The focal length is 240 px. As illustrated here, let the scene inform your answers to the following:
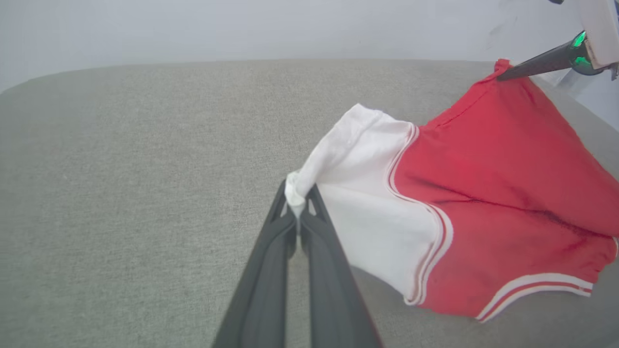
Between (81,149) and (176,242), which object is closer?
(176,242)

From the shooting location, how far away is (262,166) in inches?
10.04

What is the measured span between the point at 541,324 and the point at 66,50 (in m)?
0.894

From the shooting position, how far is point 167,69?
0.372 m

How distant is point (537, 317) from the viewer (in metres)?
0.199

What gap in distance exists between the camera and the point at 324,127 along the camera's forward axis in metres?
0.303

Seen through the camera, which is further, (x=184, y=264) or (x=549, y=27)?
(x=549, y=27)

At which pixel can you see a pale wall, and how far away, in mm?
(241,28), 532 mm

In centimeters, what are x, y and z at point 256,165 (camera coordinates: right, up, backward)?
(-5.7, 1.0, -25.5)

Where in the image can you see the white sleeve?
[297,190]

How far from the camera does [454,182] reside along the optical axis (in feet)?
0.728

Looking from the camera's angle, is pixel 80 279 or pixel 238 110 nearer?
pixel 80 279

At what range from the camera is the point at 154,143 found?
0.260 m

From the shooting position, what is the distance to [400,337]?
186mm

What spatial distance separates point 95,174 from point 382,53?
2.260ft

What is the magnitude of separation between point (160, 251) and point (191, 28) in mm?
519

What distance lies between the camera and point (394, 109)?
1.129 feet

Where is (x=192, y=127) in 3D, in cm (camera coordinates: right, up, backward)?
(-14.1, 5.6, -28.1)

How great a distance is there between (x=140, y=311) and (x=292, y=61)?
0.411 m
